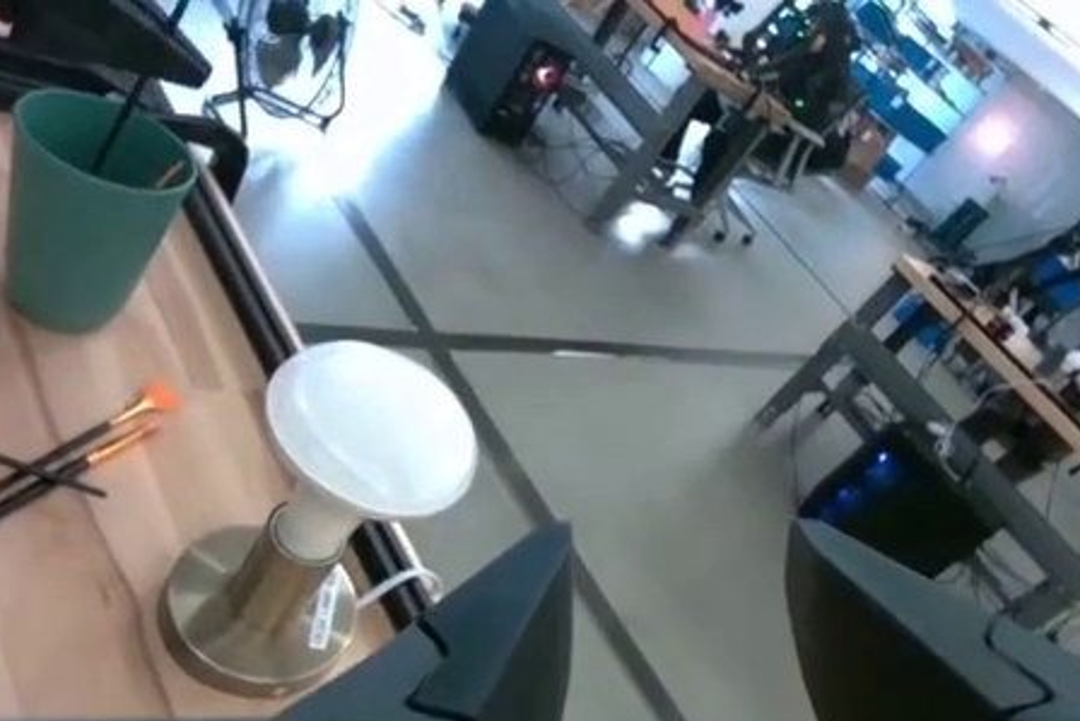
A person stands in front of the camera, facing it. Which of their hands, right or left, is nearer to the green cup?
Right

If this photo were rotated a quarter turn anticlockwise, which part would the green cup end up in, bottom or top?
Bottom

